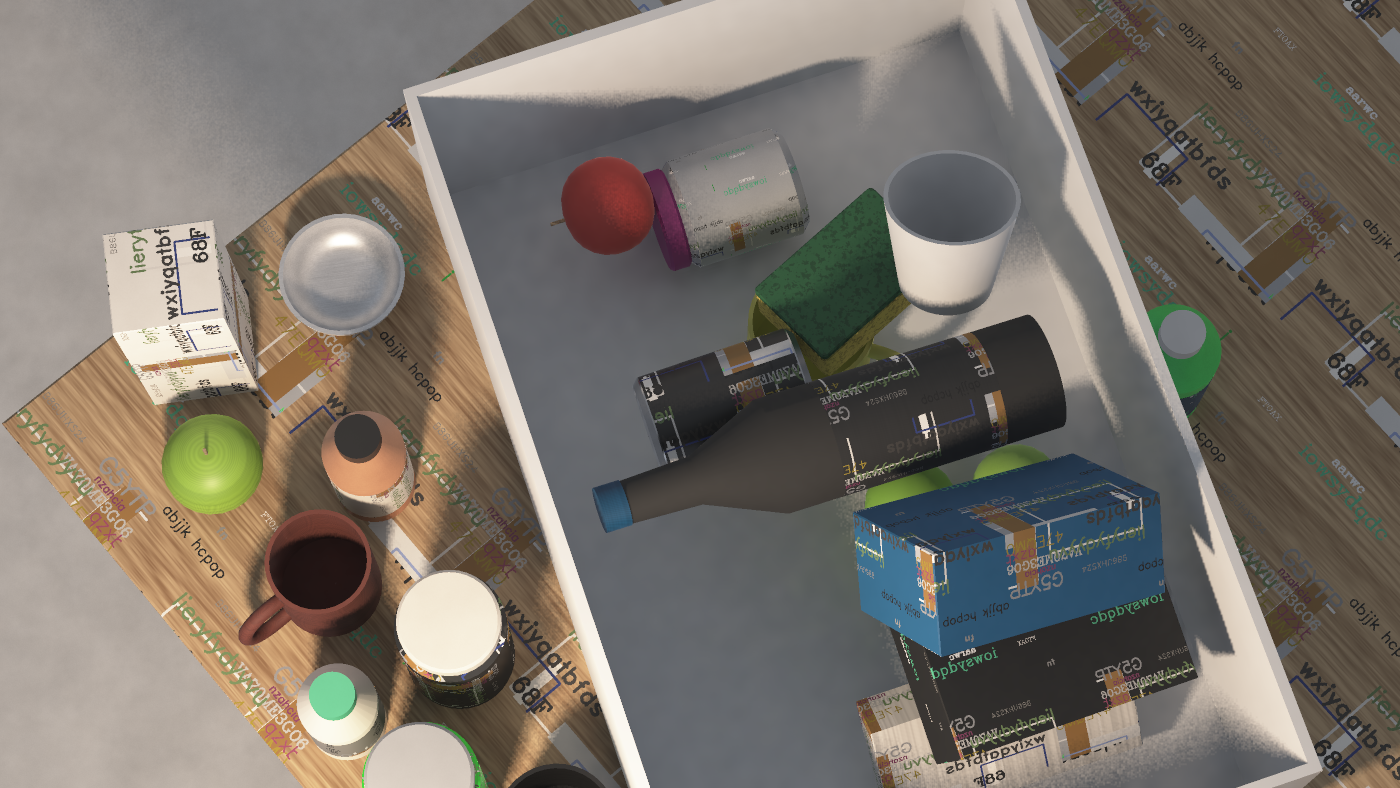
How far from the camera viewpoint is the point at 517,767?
2421 mm

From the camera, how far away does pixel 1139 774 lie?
2.417 m

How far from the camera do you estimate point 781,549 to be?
8.056ft

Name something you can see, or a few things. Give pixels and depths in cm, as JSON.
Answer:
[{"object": "box", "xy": [1009, 553], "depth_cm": 218.2}, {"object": "mug", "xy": [316, 578], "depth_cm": 245.0}]

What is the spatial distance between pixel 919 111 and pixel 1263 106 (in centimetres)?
24.3

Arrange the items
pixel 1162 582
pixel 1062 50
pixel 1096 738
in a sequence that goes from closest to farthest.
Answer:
pixel 1162 582 → pixel 1096 738 → pixel 1062 50

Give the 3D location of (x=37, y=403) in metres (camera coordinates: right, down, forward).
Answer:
(-0.458, 0.007, 2.484)

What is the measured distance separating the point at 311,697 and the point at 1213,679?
600 mm

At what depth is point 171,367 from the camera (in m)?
2.398

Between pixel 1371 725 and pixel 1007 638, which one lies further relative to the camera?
pixel 1371 725

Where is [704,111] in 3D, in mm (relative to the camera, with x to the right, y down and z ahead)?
(3, -199, 2531)

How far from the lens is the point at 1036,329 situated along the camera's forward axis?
228.4cm

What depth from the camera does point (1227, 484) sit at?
2.470 m

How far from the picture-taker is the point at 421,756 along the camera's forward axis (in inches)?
89.62

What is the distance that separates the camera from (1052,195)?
2410mm

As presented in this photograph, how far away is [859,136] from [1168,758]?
1.590 feet

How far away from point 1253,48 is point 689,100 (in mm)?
405
